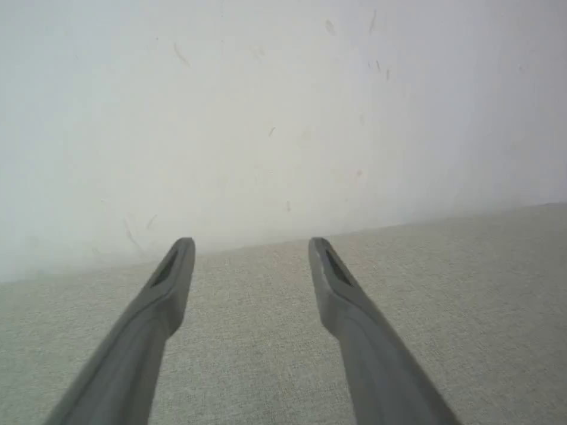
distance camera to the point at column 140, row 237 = 0.463 m.
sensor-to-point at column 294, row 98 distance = 0.434 m.
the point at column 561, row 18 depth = 0.492 m.
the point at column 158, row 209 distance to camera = 0.451 m.
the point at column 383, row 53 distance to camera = 0.442 m.
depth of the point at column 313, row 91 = 0.437 m.
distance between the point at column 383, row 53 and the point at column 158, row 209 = 0.421 m.
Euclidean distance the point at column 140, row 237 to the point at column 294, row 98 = 0.329 m.
